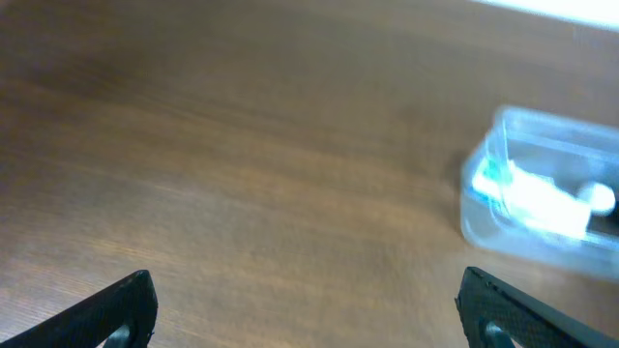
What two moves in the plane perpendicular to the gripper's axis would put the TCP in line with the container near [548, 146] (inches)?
It's 10.7 in right and 2.2 in down.
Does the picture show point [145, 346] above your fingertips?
No.
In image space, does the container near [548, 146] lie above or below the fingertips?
In the picture, the container near [548, 146] is above the fingertips.
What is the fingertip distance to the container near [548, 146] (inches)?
Estimated at 15.0 in.
